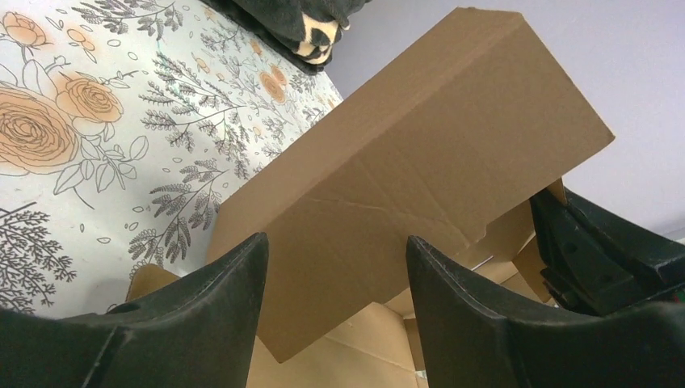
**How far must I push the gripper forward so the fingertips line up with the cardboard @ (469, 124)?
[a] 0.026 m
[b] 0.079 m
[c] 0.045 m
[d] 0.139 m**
a

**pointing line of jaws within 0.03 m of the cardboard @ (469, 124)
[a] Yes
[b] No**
b

